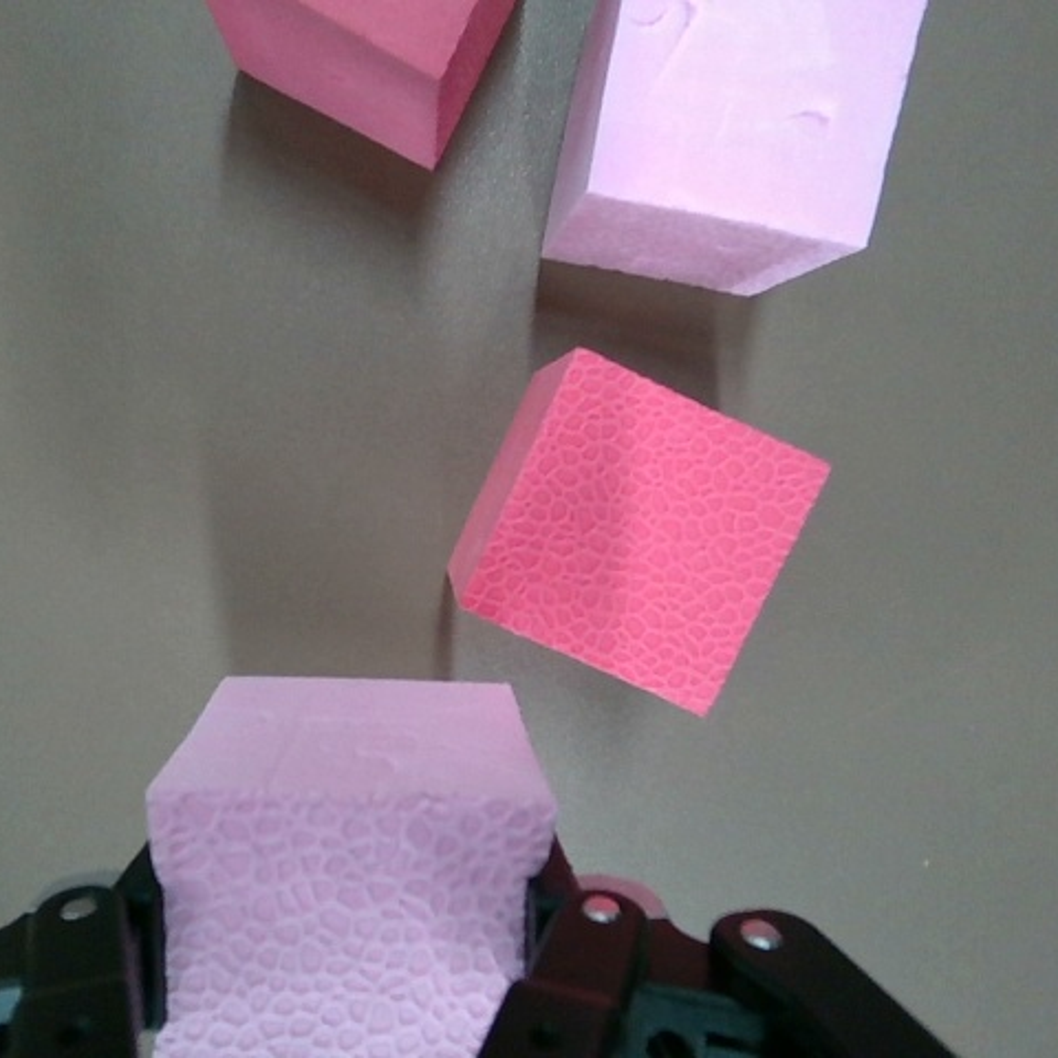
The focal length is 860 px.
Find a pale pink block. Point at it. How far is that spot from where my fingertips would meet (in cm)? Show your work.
Where the fingertips would meet: pixel (361, 861), depth ~ 16.4 cm
Pale pink block: pixel (351, 832), depth ~ 12.4 cm
Forward = object depth - fingertip depth = 12.4 - 16.4 = -4.0 cm
Right of the fingertips ~ 0.1 cm
Down from the fingertips ~ -2.0 cm
Total distance = sqrt(forward**2 + right**2 + down**2) = sqrt((-4.0)**2 + 0.1**2 + (-2.0)**2) = 4.5 cm
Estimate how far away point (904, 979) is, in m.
0.256
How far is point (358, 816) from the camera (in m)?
0.123
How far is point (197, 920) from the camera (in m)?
0.125
